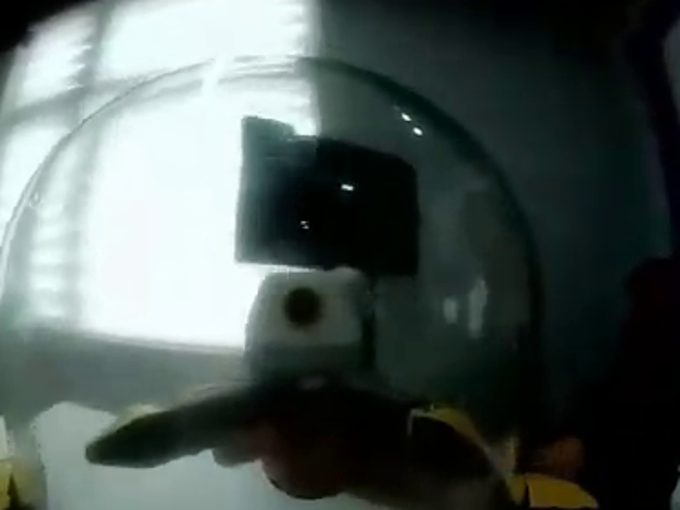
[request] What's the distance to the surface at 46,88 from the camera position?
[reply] 149 centimeters.
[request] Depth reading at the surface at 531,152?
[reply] 127 centimeters.
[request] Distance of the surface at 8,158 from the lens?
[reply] 146 centimeters.
